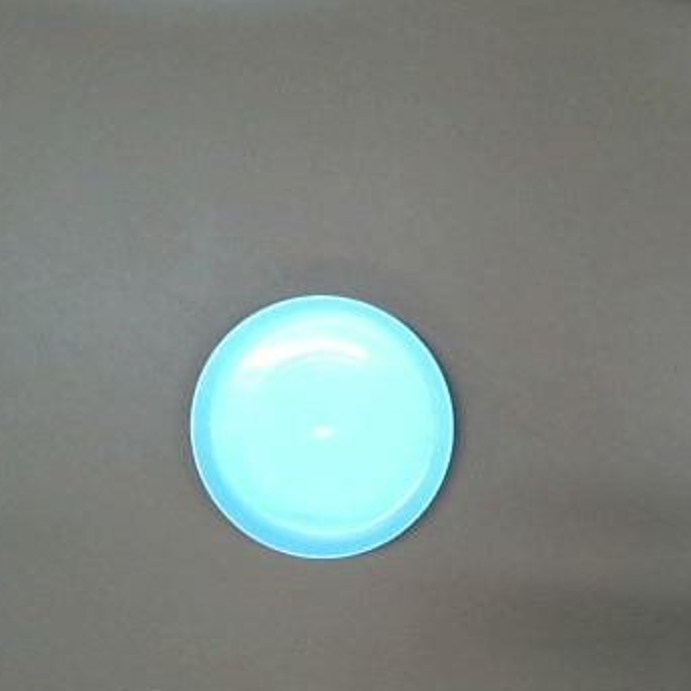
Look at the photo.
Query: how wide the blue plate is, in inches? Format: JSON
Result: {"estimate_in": 7.3}
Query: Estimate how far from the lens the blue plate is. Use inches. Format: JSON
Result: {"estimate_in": 22.0}
